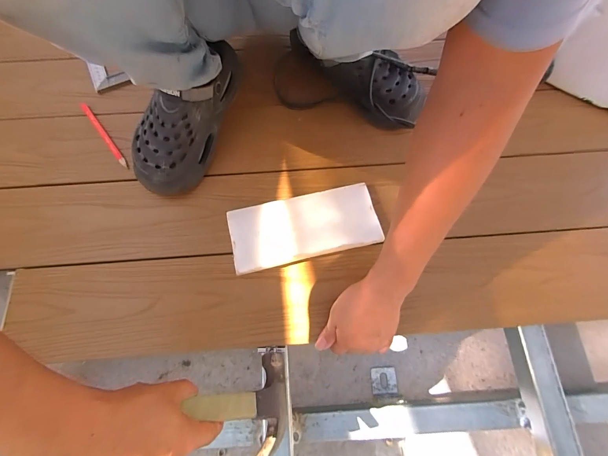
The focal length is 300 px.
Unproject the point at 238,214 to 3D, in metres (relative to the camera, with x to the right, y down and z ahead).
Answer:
(-0.105, -0.021, 0.473)

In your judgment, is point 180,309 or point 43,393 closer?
point 43,393

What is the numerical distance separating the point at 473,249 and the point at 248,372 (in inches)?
17.60

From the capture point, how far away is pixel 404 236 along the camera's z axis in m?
0.325

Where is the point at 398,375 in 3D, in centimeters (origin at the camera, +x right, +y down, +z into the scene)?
(17.2, 26.7, 53.5)

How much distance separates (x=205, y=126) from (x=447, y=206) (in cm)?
39.1

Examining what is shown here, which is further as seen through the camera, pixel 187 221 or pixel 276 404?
pixel 187 221

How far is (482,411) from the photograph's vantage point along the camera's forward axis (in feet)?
1.489

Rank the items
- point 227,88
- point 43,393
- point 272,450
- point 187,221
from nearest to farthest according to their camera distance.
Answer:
point 43,393
point 272,450
point 187,221
point 227,88

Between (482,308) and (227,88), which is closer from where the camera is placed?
(482,308)

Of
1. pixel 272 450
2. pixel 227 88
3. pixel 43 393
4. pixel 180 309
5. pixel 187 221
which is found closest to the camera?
pixel 43 393

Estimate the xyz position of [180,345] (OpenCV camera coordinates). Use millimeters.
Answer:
(-174, 166, 418)

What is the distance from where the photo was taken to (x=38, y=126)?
0.550 metres

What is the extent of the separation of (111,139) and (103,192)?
98 millimetres

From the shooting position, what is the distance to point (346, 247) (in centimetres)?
45.4

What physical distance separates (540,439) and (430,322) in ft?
0.748

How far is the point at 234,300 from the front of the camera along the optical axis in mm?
439

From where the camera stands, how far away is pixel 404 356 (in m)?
0.549

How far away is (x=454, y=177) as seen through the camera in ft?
0.971

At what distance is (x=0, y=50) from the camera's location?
0.603 m

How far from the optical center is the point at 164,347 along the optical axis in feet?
1.372

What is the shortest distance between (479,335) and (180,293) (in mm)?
544

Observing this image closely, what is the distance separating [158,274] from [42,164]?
313mm
